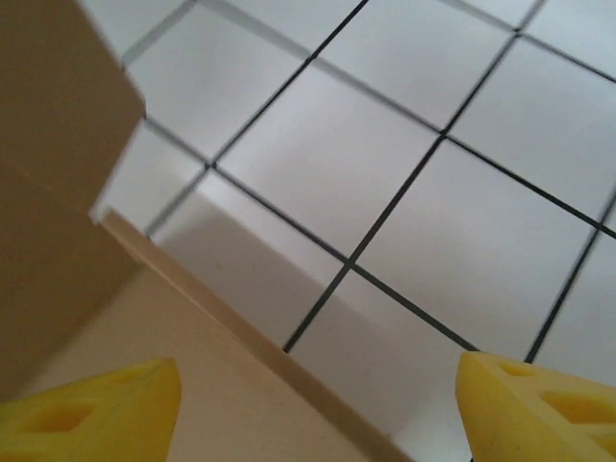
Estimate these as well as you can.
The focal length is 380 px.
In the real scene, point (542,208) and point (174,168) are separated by 213 mm, point to point.
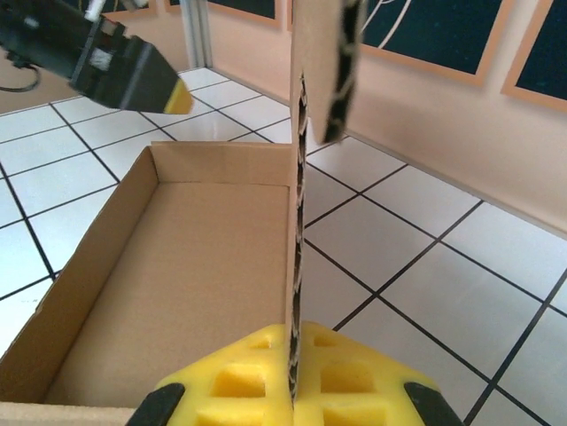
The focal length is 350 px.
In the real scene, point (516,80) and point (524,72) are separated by 9 mm, point to point.
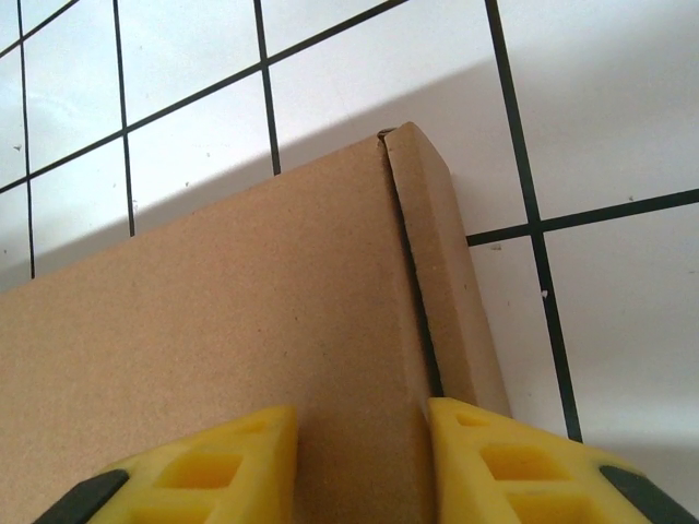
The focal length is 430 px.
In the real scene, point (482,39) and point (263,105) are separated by 98 mm, point to point.
